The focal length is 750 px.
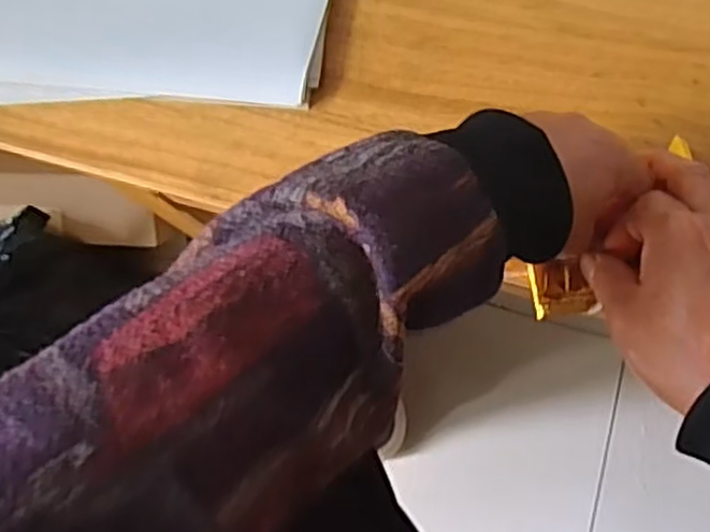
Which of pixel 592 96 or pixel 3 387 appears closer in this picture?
pixel 3 387

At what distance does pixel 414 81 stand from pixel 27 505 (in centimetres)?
31.9

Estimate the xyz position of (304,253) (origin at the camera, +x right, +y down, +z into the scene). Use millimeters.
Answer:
(-15, -5, 260)

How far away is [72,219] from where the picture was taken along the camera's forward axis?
3.069 feet

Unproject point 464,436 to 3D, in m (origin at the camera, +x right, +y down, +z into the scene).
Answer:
(0.125, 0.184, 0.851)

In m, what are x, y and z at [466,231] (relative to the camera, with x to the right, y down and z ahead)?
(0.040, -0.012, 0.265)

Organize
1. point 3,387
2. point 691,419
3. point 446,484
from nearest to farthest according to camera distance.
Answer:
1. point 3,387
2. point 691,419
3. point 446,484

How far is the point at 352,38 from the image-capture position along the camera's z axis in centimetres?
47.8

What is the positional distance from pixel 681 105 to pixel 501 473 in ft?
1.728

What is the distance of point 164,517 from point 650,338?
0.195 metres

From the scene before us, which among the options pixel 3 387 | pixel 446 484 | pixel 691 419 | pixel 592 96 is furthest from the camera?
pixel 446 484

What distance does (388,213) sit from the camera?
0.255m

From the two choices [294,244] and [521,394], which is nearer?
[294,244]

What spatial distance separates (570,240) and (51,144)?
0.346 m

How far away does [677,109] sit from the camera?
41.6cm

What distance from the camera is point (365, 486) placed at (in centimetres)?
47.6

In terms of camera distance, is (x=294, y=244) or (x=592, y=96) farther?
(x=592, y=96)

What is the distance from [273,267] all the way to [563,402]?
25.71 inches

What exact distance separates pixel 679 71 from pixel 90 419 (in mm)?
364

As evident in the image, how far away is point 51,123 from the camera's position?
0.505 meters

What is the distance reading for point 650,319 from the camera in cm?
31.1

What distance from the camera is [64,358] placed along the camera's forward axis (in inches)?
9.82

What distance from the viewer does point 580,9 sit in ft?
1.472
